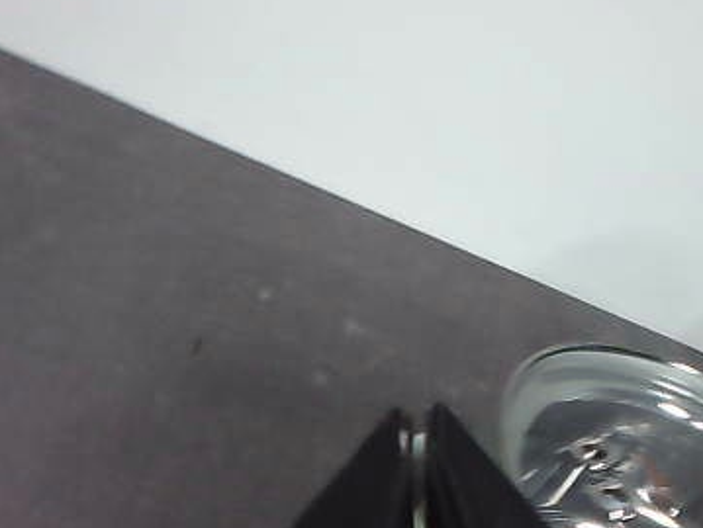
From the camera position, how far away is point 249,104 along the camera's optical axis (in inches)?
30.35

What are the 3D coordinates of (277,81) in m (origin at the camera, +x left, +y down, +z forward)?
(0.063, -0.156, 0.758)

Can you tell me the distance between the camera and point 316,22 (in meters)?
0.731

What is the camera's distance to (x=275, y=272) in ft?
2.136

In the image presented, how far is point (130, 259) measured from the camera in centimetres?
59.0

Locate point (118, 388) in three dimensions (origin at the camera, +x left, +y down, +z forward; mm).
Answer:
(121, 65, 484)

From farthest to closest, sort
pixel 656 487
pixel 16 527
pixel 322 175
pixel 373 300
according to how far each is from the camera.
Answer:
pixel 322 175, pixel 373 300, pixel 656 487, pixel 16 527

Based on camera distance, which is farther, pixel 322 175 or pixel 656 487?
pixel 322 175

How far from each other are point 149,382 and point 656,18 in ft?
1.626

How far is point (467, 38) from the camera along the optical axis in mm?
729

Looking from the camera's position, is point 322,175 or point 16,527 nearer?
point 16,527

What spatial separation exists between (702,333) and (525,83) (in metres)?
0.316

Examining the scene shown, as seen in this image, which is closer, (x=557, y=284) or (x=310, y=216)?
(x=310, y=216)

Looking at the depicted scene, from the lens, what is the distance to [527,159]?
0.776 metres

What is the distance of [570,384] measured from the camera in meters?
0.403

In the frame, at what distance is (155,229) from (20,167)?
98mm

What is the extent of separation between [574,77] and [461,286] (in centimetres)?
20.4

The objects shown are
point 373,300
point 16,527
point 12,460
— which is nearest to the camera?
point 16,527

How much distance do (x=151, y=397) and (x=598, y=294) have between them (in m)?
0.490

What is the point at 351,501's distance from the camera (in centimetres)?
9.9

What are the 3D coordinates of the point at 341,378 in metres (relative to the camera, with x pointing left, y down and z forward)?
(0.006, 0.073, 0.574)

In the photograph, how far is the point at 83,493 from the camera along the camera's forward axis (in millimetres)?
419

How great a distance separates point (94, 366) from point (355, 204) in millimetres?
364
